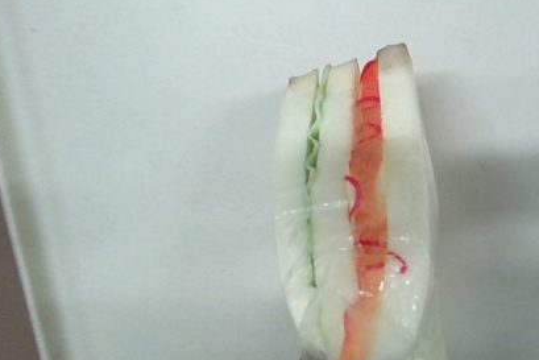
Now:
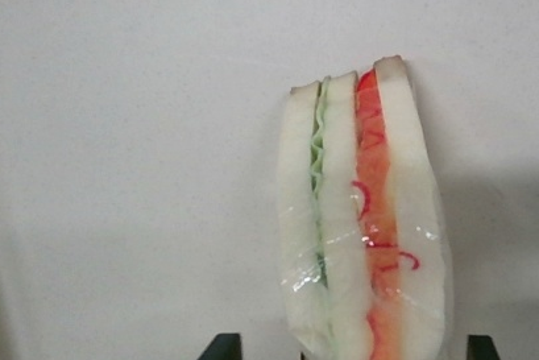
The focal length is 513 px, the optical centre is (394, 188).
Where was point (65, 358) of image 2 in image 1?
[98, 294]
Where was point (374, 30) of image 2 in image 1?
[388, 26]
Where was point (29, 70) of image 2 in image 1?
[78, 39]
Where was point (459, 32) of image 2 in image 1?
[459, 32]
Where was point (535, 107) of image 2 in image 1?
[517, 98]
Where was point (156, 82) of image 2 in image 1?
[194, 57]
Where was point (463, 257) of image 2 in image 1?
[450, 219]
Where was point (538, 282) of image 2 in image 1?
[510, 242]
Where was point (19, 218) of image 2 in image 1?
[62, 170]
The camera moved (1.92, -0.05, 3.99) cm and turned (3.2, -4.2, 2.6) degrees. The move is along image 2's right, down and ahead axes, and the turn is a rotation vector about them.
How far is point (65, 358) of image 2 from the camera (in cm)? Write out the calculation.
Same point in image 1: (98, 294)
Lens distortion: small
With the camera's turn undone = (98, 294) rotated by (-3.2, 4.2, -2.6) degrees = (148, 332)
Parallax in x = 148 − 65 = 83 px
Pixels from centre = 148 − 394 = -246 px
Depth = (focal length × move right − pixels from centre × move ahead) ÷ parallax = (513 × 1.92 − (-246) × 3.99) ÷ 83 = (984.96 − (-981.54)) ÷ 83 = 1966.5 ÷ 83 = 23.7 cm
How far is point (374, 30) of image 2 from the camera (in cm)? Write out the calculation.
Same point in image 1: (388, 26)
Lens distortion: small
With the camera's turn undone = (388, 26) rotated by (-3.2, 4.2, -2.6) degrees = (419, 56)
Parallax in x = 419 − 374 = 45 px
Pixels from centre = 419 − 394 = 25 px
Depth = (focal length × move right − pixels from centre × move ahead) ÷ parallax = (513 × 1.92 − 25 × 3.99) ÷ 45 = (984.96 − 99.75) ÷ 45 = 885.21 ÷ 45 = 19.7 cm
